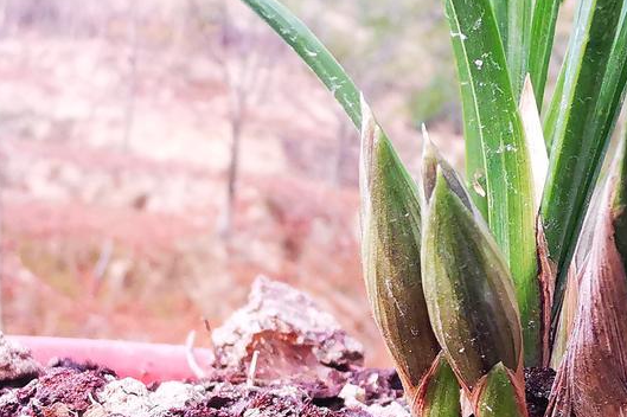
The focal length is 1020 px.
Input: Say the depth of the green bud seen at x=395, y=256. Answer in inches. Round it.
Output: 5 in.
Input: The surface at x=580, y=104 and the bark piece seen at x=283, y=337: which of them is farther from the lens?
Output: The bark piece seen at x=283, y=337.
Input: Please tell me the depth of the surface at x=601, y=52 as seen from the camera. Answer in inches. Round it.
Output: 5 in.
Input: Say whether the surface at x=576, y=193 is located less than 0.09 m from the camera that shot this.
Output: Nope.
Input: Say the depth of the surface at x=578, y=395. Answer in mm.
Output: 131 mm.
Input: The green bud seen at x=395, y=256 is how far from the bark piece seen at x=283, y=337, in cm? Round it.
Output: 6 cm.
